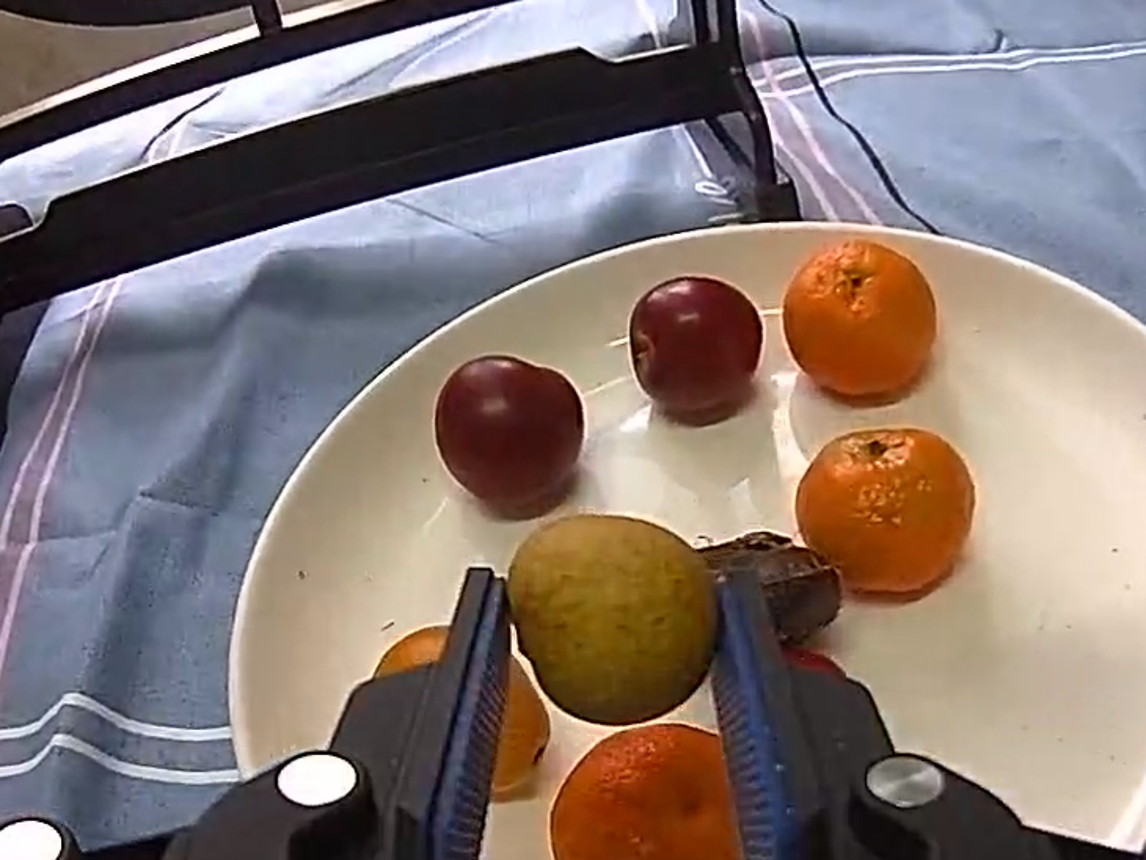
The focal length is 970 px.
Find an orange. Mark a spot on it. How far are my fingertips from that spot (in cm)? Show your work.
Where the fingertips would meet: at (604, 613), depth ≈ 13.1 cm
Orange: at (886, 502), depth ≈ 21.5 cm
Ahead = object depth - fingertip depth = 21.5 - 13.1 = 8.4 cm
Right of the fingertips ≈ 6.5 cm
Down from the fingertips ≈ -0.2 cm
Distance = √(ahead² + right² + down²) = √(8.4² + 6.5² + (-0.2)²) = 10.6 cm
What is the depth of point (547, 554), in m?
0.12
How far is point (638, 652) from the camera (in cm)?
10.9
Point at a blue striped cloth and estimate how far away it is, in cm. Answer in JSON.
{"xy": [1138, 105], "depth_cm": 40.4}
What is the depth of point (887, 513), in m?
0.21
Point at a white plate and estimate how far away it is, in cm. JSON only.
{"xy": [1077, 664], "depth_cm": 20.1}
